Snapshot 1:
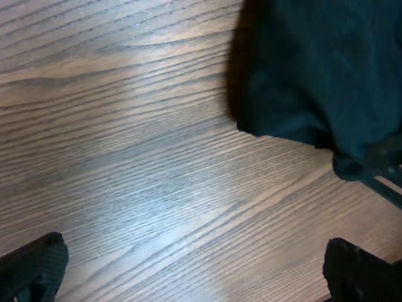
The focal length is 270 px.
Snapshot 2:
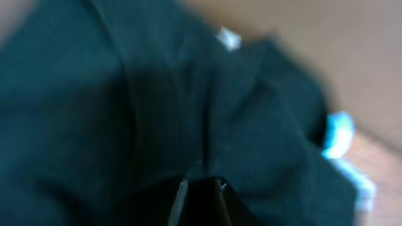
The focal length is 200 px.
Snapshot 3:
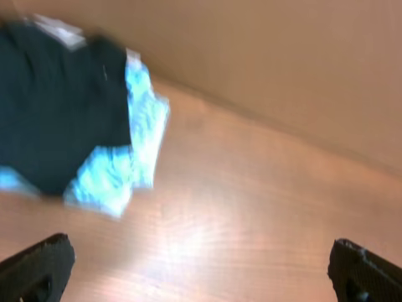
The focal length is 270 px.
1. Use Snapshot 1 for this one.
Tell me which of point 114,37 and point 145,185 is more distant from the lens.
Point 145,185
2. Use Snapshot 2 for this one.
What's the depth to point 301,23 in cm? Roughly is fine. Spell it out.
Twenty centimetres
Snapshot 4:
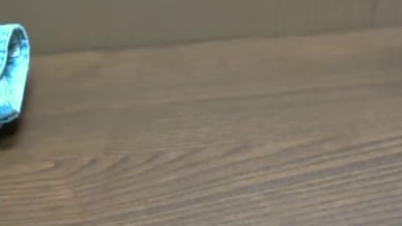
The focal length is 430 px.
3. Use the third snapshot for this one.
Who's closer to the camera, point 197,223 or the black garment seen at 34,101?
The black garment seen at 34,101
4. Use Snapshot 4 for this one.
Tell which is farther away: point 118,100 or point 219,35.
Point 219,35
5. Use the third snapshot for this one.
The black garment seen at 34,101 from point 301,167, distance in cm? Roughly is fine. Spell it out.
Fifty-three centimetres
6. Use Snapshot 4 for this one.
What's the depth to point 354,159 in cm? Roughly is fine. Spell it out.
Thirty-nine centimetres
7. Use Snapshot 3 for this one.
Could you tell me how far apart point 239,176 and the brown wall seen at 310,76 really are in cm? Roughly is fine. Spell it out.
Twenty-three centimetres
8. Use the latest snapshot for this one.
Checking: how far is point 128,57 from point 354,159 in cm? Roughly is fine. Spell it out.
Thirty-two centimetres
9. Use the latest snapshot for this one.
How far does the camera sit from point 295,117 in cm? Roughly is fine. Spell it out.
Forty-five centimetres
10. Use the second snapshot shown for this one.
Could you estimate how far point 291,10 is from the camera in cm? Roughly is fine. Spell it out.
Twenty centimetres
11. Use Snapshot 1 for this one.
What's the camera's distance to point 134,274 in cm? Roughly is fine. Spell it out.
Twenty-six centimetres
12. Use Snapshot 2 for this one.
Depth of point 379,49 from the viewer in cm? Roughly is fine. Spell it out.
Eighteen centimetres
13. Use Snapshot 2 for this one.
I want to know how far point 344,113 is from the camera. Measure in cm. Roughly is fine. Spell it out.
Twenty-seven centimetres
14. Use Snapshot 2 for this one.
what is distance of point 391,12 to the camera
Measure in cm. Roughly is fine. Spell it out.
Fifteen centimetres
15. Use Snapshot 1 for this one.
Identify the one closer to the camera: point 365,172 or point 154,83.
Point 154,83
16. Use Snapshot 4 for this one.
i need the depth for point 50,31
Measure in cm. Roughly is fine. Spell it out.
Fifty-nine centimetres
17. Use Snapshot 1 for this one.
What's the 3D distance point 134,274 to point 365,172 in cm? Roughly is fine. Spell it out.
Twenty-four centimetres
